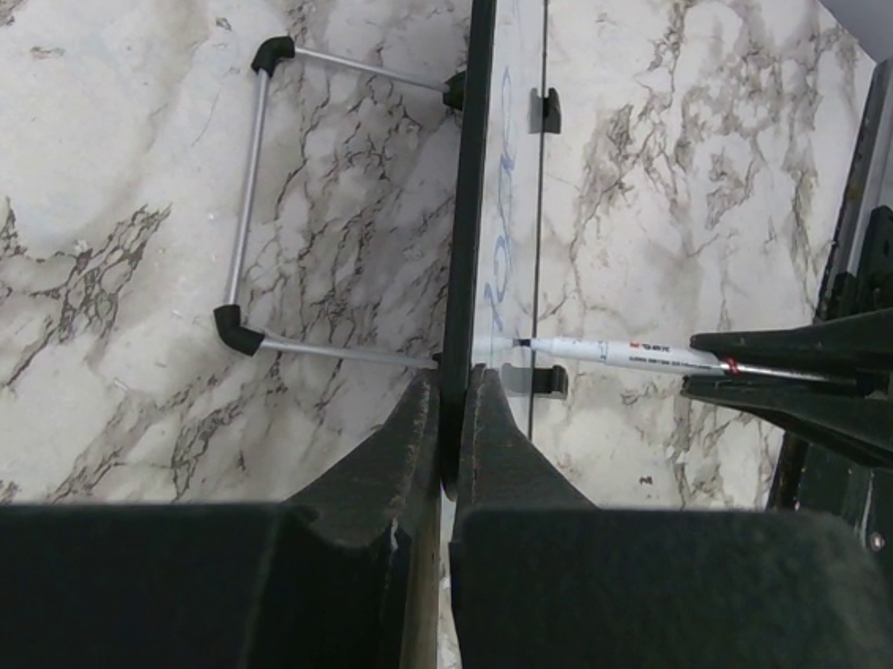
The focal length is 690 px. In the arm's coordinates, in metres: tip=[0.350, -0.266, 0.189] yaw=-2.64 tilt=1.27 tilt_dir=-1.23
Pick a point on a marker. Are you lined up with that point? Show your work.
Marker: at (649, 357)
Going straight down, the gripper lands at: (284, 469)
Offset right in the picture ≈ 0.108 m
Offset up in the picture ≈ 0.034 m
Picture right, in the arm's axes = (cos(yaw), sin(yaw)) = (cos(-2.64), sin(-2.64)) = (-0.877, -0.481)
Picture up, in the arm's axes = (-sin(yaw), cos(yaw)) = (0.481, -0.877)
Move = offset right × picture right + offset up × picture up = 0.108 × (-0.877, -0.481) + 0.034 × (0.481, -0.877) = (-0.078, -0.082) m
New position = tip + move = (0.350, -0.266) + (-0.078, -0.082) = (0.272, -0.348) m
Distance to move = √((-0.078)² + (-0.082)²) = 0.113 m
Lined up (within 0.02 m)? 0.113 ≥ 0.02, so no
